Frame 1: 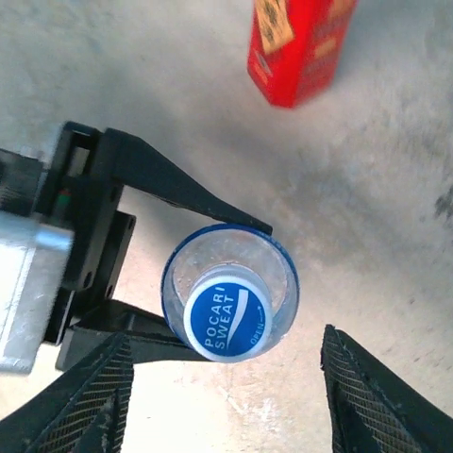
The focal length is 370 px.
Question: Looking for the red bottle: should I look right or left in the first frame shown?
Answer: Right

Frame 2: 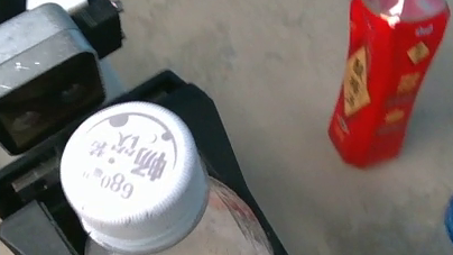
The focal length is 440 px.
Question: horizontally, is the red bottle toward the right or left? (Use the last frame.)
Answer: Right

